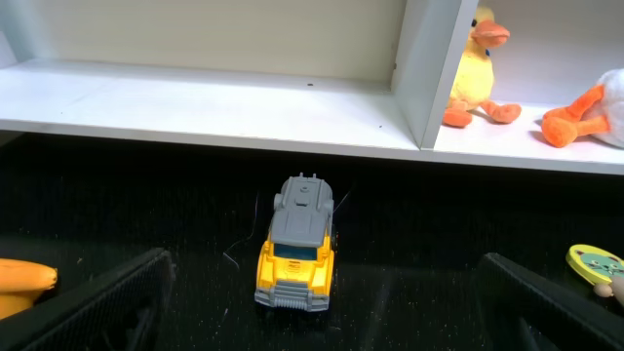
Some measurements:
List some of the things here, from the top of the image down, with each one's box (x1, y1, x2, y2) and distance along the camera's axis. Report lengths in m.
1. yellow duck plush toy: [443, 6, 522, 128], 0.334 m
2. white shelf: [0, 59, 418, 158], 0.348 m
3. white orange plush toy: [542, 69, 624, 148], 0.305 m
4. white shelf: [434, 104, 624, 175], 0.311 m
5. yellow toy truck: [254, 174, 335, 312], 0.236 m

